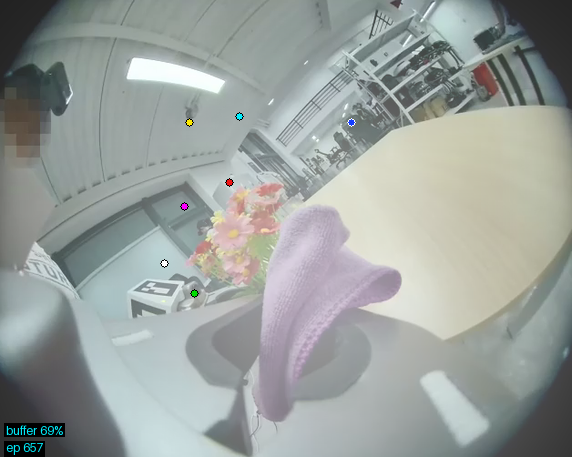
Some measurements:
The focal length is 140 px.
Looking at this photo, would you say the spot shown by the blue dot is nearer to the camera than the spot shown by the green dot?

no

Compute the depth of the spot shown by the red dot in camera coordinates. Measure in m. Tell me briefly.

Approximately 2.21 meters.

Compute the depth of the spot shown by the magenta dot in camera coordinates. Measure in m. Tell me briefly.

Roughly 2.31 meters from the viewpoint.

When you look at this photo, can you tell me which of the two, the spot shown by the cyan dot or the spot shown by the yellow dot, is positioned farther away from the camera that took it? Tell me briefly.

It would be the spot shown by the cyan dot.

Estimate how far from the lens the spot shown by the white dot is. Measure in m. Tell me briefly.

I'd say 1.59 meters.

